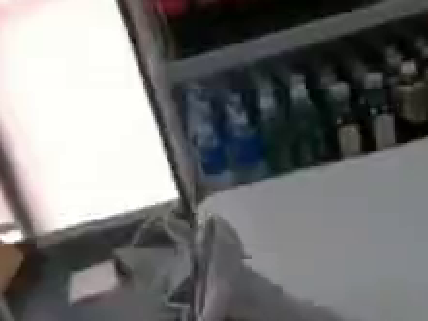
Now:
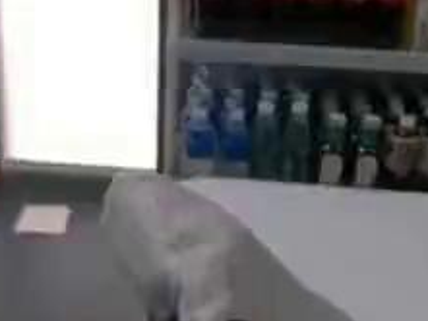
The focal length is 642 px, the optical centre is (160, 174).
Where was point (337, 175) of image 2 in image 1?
[358, 143]
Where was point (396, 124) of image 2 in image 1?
[398, 75]
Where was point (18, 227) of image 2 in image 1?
[70, 297]
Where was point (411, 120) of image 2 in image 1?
[412, 66]
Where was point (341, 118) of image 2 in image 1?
[343, 87]
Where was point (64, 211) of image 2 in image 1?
[109, 267]
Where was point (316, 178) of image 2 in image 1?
[338, 154]
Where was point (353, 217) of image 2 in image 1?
[378, 184]
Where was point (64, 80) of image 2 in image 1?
[69, 141]
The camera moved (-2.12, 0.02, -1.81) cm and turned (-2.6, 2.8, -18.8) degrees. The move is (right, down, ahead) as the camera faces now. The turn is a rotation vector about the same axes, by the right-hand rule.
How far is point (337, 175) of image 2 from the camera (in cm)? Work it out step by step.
In image 1: (358, 143)
Lens distortion: small
With the camera's turn undone = (358, 143) rotated by (2.6, -2.8, 18.8) degrees = (329, 175)
Parallax in x = 329 - 337 = -8 px, too small to triangulate
Depth by eye ≈ 139.4 cm
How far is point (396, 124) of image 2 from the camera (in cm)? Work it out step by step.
In image 1: (398, 75)
Lens distortion: small
With the camera's turn undone = (398, 75) rotated by (2.6, -2.8, 18.8) degrees = (388, 124)
Parallax in x = 388 - 396 = -8 px, too small to triangulate
Depth by eye ≈ 136.2 cm
